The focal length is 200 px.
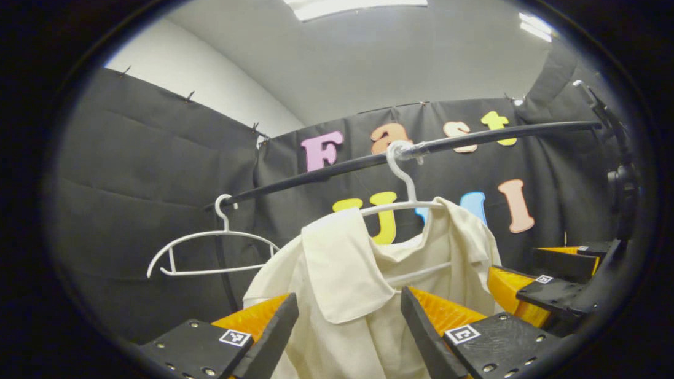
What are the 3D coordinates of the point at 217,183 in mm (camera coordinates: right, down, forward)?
(-679, -45, 971)

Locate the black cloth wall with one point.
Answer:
[137, 175]

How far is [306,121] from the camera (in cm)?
276.9

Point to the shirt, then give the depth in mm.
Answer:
(353, 303), 158 mm

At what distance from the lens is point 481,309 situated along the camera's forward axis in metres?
0.192

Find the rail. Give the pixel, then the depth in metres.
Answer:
(334, 171), 0.349 metres

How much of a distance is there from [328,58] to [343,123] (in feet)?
4.104

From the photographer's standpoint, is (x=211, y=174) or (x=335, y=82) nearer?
(x=211, y=174)

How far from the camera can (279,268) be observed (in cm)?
17.9

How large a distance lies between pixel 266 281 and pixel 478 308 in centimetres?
32.2

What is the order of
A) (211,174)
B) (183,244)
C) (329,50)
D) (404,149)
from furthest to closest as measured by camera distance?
1. (329,50)
2. (211,174)
3. (183,244)
4. (404,149)

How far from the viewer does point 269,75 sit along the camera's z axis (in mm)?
1870

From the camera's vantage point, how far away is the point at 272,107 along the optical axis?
2088 mm

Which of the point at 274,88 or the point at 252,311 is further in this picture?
the point at 274,88

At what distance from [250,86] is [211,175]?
152.8 cm

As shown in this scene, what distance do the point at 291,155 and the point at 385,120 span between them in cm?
64.0

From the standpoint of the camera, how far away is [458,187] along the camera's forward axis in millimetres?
767

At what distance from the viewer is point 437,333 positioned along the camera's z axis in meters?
0.065

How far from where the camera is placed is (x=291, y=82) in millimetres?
2011

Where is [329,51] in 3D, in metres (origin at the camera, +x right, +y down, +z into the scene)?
(-0.108, -1.659, 1.594)
